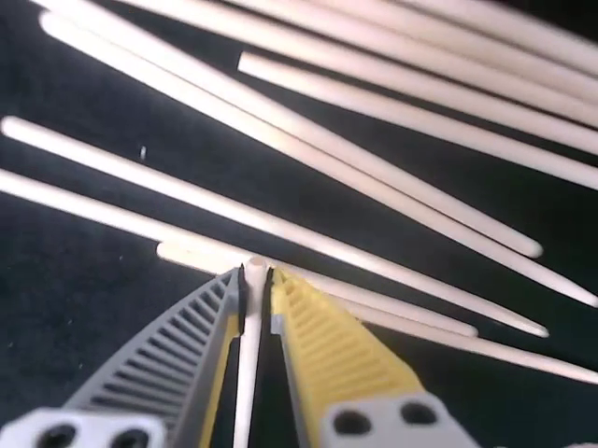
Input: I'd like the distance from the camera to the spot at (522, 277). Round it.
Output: Somewhere near 15cm.
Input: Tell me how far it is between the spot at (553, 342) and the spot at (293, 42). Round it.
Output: They're about 15cm apart.
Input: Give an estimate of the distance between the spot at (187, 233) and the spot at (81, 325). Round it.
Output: The distance is about 6cm.
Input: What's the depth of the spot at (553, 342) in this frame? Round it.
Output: That's 17cm.
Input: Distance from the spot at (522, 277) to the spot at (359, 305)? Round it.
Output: Around 6cm, point to point.
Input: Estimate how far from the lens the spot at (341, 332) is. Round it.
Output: About 10cm.
